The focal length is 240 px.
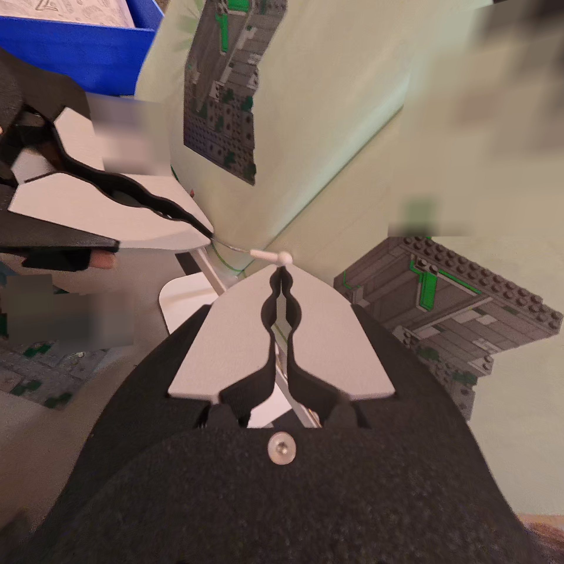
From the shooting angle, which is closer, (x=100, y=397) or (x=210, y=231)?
(x=210, y=231)

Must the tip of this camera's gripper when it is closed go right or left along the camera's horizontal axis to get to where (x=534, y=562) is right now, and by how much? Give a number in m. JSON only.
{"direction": "right", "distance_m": 0.042}

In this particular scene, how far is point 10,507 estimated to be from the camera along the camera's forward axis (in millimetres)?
210

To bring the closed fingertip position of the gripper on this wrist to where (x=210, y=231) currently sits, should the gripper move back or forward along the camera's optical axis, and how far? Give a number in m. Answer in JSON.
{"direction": "forward", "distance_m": 0.020}

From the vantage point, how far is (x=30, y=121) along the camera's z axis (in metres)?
0.11

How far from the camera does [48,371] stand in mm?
252

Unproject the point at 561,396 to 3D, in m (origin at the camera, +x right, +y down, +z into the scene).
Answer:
(0.121, 0.049, 0.102)

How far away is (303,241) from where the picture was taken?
5.82 inches

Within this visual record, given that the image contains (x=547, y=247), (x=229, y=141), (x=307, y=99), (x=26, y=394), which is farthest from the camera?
(x=26, y=394)

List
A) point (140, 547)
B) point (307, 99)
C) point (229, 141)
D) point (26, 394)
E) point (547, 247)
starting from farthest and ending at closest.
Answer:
point (26, 394)
point (229, 141)
point (307, 99)
point (547, 247)
point (140, 547)

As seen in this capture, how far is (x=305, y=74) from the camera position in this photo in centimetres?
11.2

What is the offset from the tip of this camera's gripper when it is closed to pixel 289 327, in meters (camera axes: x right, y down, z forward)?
(0.005, 0.039, 0.016)

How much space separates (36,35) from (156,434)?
0.52 meters

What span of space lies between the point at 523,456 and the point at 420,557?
0.13 m

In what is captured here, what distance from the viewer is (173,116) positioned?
18.0cm

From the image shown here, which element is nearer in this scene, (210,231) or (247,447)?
(247,447)

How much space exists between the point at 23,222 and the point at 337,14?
16.1cm

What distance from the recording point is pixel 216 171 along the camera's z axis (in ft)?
0.52

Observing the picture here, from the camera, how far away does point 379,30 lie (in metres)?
0.09

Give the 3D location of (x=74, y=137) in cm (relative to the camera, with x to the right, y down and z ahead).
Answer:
(-10.5, -7.3, 11.9)

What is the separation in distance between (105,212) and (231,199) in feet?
0.23

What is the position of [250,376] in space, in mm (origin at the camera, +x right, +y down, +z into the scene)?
(-9, 27, 68)

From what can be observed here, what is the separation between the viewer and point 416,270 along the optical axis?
0.390 ft

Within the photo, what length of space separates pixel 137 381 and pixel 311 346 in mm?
52

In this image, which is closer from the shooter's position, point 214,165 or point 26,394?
point 214,165

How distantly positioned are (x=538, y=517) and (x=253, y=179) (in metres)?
0.34

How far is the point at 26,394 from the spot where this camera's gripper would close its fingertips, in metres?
0.30
